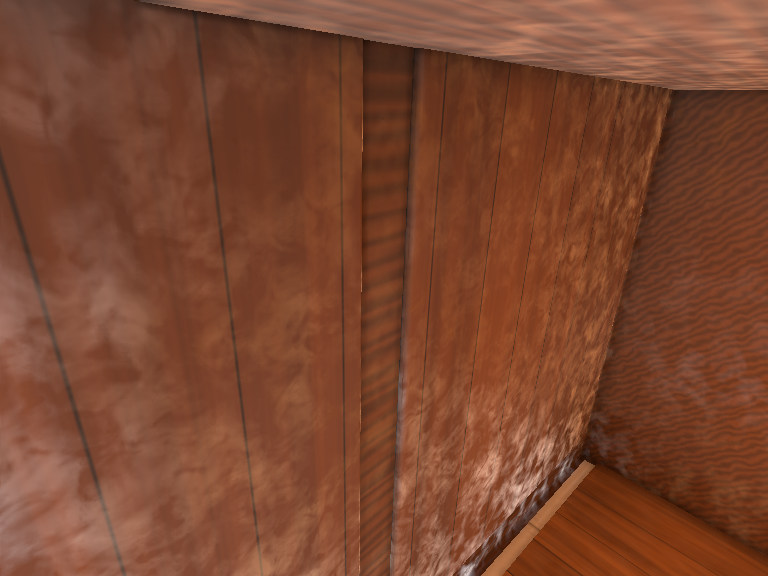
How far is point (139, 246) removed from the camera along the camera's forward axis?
30.5 cm

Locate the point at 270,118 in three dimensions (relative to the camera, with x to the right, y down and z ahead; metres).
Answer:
(-0.090, -0.134, 0.342)

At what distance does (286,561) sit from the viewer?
518mm

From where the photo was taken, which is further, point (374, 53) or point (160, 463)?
point (374, 53)

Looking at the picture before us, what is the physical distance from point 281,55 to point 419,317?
33.3 centimetres

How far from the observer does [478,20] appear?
0.956 feet

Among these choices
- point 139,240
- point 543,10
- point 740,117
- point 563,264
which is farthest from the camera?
point 740,117

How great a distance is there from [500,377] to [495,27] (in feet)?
1.931

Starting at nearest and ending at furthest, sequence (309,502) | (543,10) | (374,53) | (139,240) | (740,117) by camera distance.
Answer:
(543,10) < (139,240) < (374,53) < (309,502) < (740,117)

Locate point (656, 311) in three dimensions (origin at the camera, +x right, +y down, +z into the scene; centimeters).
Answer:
(69.9, 6.0, 111.0)

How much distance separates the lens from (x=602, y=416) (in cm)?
128.8

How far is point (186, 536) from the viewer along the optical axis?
407 millimetres

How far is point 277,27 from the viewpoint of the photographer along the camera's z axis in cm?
32.5

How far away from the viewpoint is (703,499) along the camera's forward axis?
3.726ft

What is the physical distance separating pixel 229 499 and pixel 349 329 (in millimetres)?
206

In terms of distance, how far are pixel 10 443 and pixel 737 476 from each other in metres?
1.408

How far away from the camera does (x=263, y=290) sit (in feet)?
1.262

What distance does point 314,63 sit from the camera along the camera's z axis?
13.93 inches

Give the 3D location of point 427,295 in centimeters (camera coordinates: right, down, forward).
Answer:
(5.5, 1.0, 55.2)

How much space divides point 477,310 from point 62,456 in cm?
50.8

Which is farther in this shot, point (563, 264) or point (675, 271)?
point (675, 271)

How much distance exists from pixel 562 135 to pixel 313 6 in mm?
515

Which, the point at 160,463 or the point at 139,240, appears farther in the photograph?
the point at 160,463
